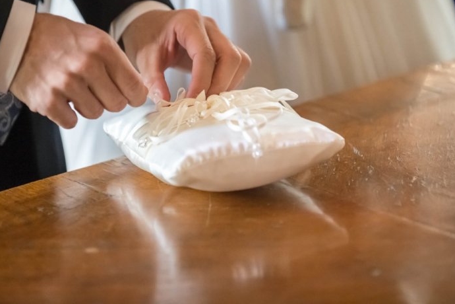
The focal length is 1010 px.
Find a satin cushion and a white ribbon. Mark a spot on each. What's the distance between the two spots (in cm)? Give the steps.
Satin cushion: pixel (224, 151), depth ~ 78.4 cm
White ribbon: pixel (220, 110), depth ~ 84.8 cm
Difference across the image ~ 3.2 cm
Depth difference = 84.8 - 78.4 = 6.4 cm
Straight-line distance = sqrt(difference across the image**2 + depth difference**2) = sqrt(3.2**2 + 6.4**2) = 7.2 cm
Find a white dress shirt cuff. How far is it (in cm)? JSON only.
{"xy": [11, 46], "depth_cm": 85.7}
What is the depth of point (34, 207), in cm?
81.0
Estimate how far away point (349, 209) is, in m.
0.771
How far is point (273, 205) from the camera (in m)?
0.790
